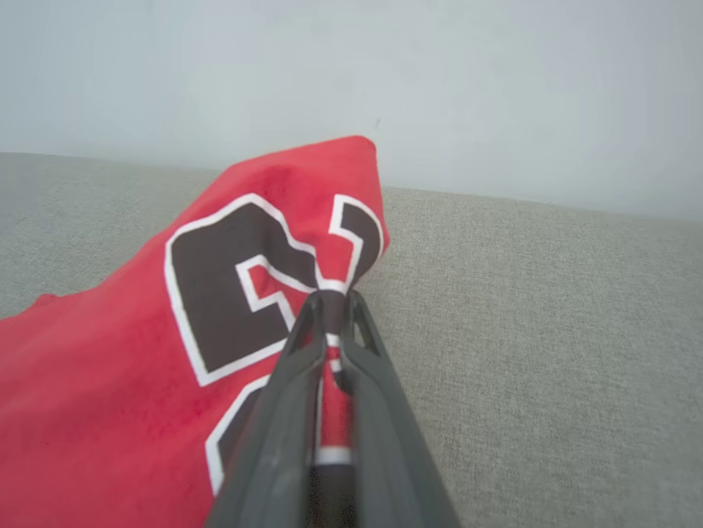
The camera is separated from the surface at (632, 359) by 6.7 inches.
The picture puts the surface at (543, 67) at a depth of 14.4 inches.
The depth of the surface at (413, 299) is 8.0 inches.
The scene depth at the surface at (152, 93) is 18.9 inches.
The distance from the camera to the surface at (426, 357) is 6.8 inches.
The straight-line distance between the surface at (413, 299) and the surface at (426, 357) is 1.6 inches.
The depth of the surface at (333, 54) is 15.9 inches.
